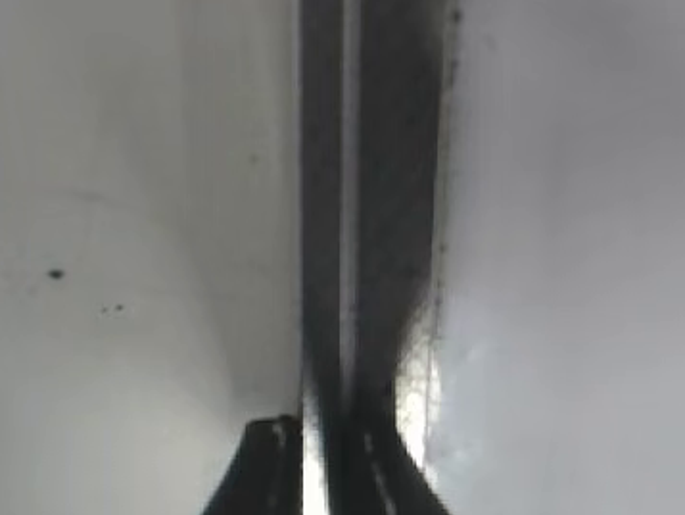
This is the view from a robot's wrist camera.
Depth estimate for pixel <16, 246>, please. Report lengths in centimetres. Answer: Approximately 10.6 centimetres.
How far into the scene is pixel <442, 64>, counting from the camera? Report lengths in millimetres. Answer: Approximately 96 millimetres.
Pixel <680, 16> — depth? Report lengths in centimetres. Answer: Approximately 9.4 centimetres.
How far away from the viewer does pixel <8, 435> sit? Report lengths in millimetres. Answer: Approximately 116 millimetres.
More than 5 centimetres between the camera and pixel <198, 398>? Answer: Yes.
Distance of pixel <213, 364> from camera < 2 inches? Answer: No.
